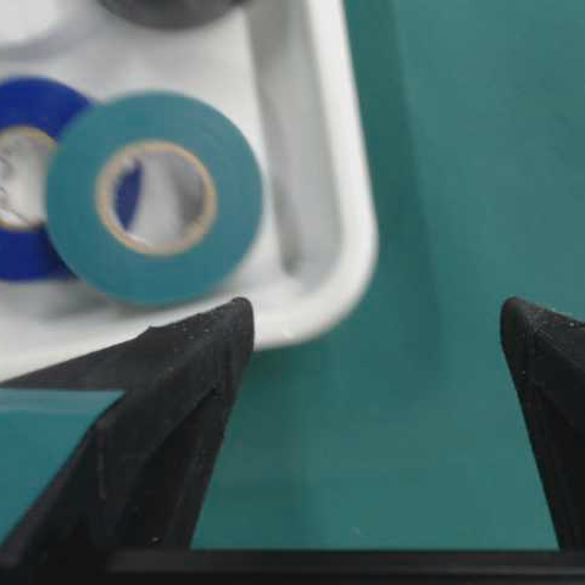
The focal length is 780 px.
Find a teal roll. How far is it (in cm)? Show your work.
Location: (135, 273)
Edges: (48, 198), (261, 198)
Span in the image = 261 - 48 = 213 px
Physical span ≈ 6.9 cm
Distance from the camera = focal length · physical span / span in the image = 780 · 6.9 / 213 = 25.3 cm
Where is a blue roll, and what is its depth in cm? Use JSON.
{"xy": [35, 109], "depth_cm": 27.5}
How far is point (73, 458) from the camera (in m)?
0.091
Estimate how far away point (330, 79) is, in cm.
23.7
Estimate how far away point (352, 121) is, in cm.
23.7
